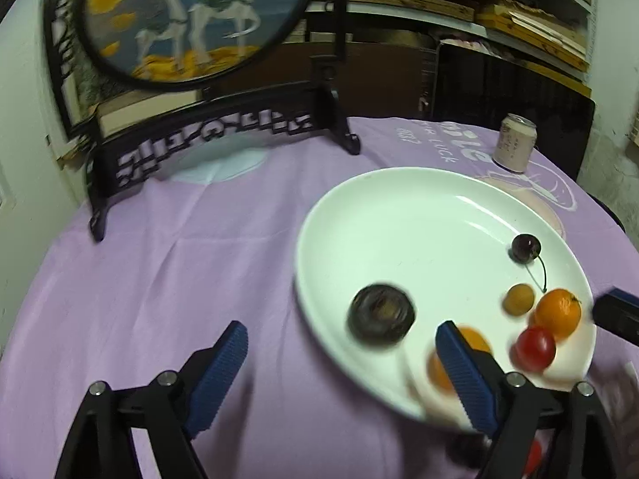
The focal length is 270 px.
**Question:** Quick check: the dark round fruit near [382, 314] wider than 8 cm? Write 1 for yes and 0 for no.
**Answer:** 0

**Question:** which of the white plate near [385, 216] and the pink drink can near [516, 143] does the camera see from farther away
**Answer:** That's the pink drink can.

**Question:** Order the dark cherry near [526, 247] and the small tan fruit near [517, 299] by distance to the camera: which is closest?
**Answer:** The small tan fruit is closer to the camera.

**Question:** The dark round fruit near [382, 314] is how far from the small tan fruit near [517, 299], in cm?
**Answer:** The distance is about 11.3 cm.

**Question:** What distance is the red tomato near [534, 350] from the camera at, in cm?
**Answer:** Roughly 13.3 cm from the viewpoint.

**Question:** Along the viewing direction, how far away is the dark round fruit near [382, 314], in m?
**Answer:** Around 0.154 m.

